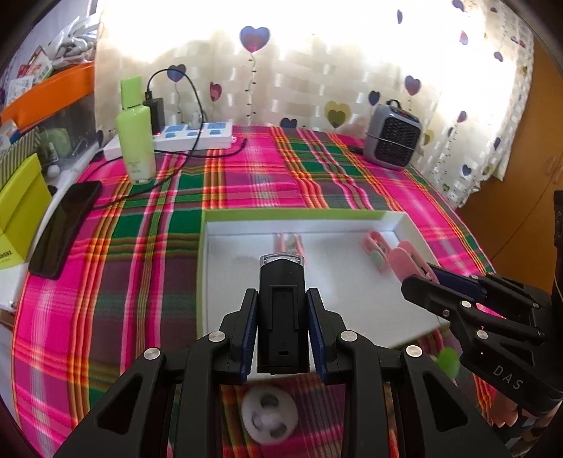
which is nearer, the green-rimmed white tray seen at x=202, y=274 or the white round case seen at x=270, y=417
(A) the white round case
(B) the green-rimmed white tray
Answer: A
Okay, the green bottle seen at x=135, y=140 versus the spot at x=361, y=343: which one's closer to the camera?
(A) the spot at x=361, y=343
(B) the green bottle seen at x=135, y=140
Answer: A
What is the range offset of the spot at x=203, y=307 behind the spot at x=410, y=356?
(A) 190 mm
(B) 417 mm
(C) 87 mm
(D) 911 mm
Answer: C
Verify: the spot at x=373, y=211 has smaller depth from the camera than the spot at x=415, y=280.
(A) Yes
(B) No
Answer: B
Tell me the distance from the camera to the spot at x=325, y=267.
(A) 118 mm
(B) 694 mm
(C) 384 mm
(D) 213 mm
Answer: D
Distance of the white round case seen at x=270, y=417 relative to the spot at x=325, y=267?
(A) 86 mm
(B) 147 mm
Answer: B
